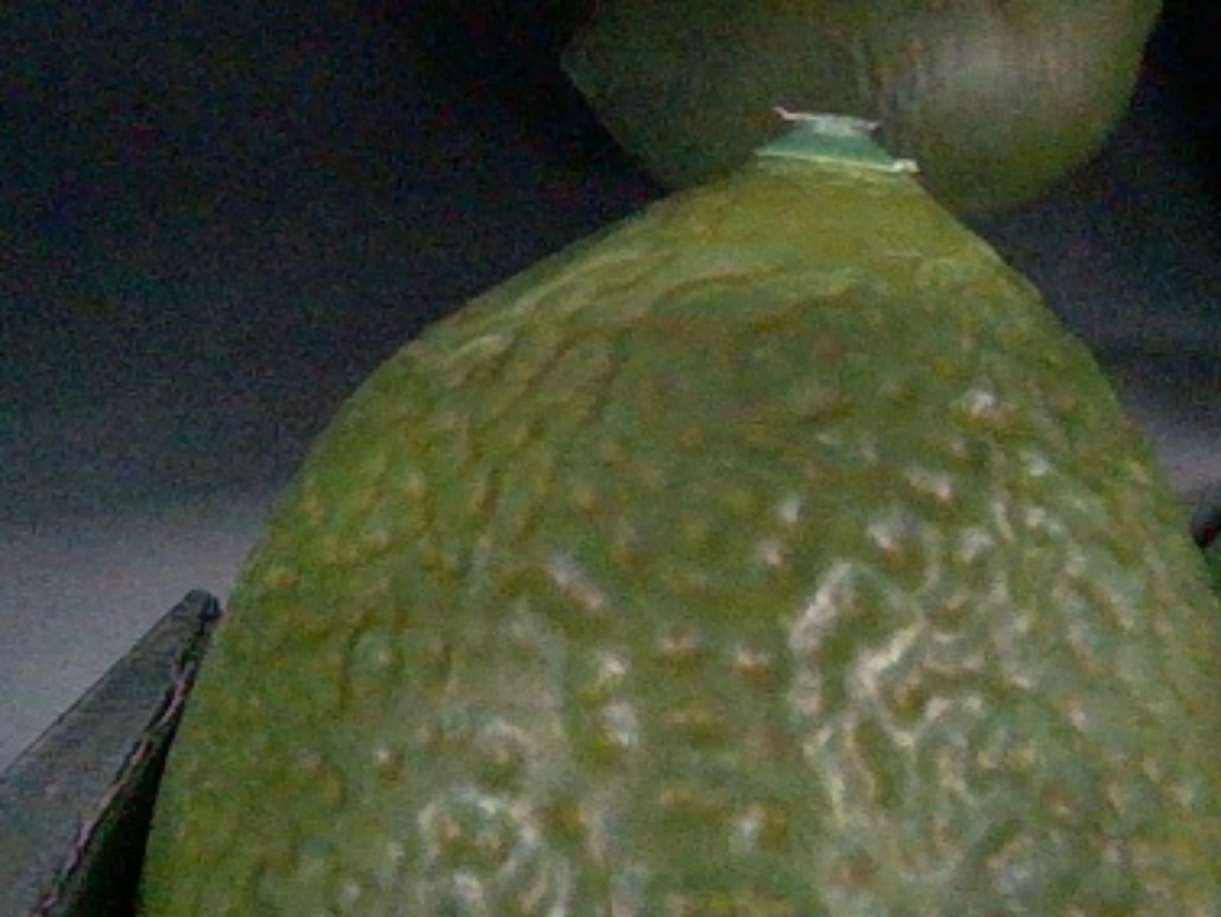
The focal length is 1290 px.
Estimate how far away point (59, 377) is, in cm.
23.2
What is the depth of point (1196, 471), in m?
0.224
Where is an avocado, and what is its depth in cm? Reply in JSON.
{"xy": [714, 533], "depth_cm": 5.9}
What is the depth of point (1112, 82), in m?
0.186
